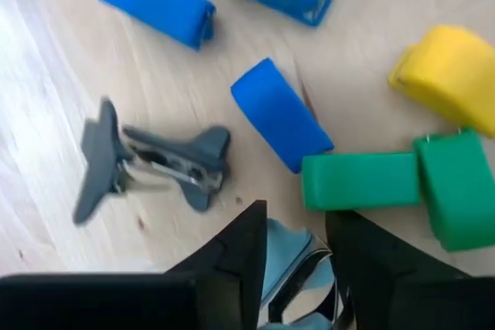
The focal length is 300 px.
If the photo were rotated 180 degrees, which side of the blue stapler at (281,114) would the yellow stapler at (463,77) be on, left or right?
left
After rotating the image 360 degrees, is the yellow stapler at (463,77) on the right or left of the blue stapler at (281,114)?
right
